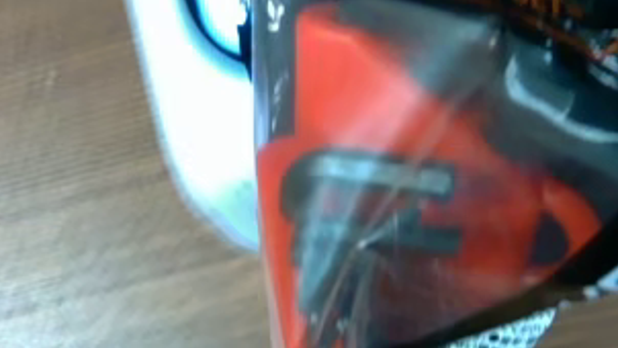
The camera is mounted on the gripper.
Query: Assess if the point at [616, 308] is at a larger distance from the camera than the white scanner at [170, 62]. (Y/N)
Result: Y.
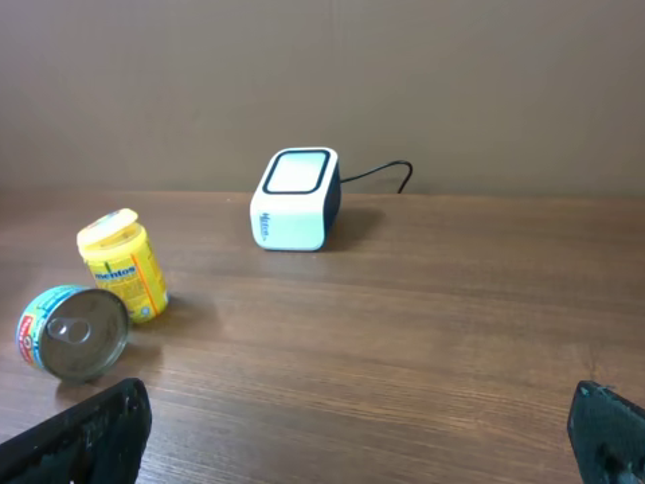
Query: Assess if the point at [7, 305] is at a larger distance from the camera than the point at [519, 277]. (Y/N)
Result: Y.
